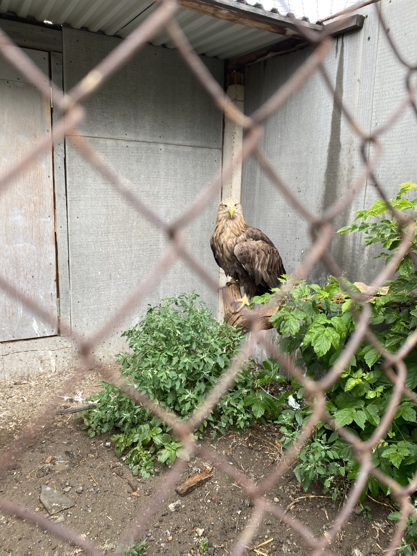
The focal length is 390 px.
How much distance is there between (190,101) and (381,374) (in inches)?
126

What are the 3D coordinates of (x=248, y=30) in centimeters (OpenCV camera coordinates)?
(33, -206, 329)

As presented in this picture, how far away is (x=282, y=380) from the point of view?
282cm

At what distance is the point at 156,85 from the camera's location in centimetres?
383

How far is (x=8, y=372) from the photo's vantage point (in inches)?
142

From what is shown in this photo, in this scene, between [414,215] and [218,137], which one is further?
[218,137]

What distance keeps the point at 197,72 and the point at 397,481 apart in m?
2.05

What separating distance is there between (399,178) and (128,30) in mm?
2604

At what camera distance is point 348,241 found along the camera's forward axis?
3025 mm

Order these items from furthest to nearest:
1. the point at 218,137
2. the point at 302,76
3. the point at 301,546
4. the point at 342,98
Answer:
the point at 218,137 > the point at 342,98 > the point at 301,546 > the point at 302,76

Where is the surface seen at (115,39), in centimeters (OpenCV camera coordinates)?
(-85, -217, 360)

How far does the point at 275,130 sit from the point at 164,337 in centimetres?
221

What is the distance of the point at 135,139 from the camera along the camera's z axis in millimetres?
3824

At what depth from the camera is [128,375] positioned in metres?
2.87

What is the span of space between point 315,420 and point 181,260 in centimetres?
340

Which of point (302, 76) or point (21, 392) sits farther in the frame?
point (21, 392)

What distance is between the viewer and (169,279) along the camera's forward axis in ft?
13.8

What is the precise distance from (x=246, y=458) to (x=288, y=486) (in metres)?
0.32

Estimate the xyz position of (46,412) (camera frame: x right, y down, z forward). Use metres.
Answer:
(-0.20, 0.17, 0.49)

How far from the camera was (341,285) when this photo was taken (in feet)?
3.00

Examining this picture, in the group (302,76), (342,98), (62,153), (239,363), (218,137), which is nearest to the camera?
(302,76)

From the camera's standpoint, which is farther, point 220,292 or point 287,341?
point 220,292

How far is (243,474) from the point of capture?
241 cm
